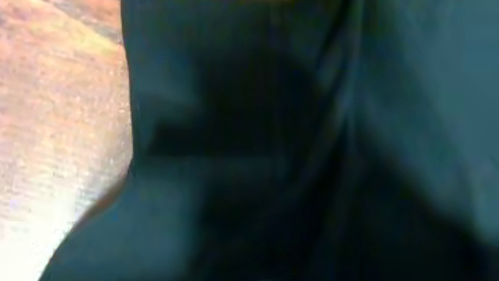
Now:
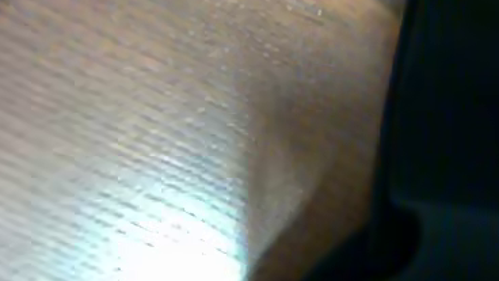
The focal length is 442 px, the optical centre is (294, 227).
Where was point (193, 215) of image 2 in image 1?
[13, 205]
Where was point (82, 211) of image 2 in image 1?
out of view
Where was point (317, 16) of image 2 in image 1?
[72, 56]
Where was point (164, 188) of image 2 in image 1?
out of view
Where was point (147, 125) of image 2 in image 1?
out of view
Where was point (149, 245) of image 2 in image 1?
out of view
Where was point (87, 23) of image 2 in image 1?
out of view
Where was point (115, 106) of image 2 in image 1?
out of view
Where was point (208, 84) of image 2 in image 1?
[2, 113]
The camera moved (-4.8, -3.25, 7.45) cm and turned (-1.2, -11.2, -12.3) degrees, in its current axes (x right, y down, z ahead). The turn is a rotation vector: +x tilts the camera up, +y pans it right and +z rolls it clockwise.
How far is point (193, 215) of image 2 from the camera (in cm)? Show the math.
In image 1: (13, 205)
Lens distortion: small
With the camera's turn undone = (13, 205) rotated by (1.2, 11.2, 12.3) degrees = (132, 153)
Disparity in y = 153 - 215 = -62 px
Pixels from centre = 153 - 227 = -74 px
Depth = (focal length · move down - pixels from centre · move ahead) / disparity = (442 · (-3.25) - (-74) · 7.45) / (-62) = (-1436.5 - (-551.3)) / (-62) = -885.2 / (-62) = 14.3 cm
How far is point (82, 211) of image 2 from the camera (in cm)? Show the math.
In image 1: out of view, so can't triangulate
Estimated depth ≈ 13.8 cm
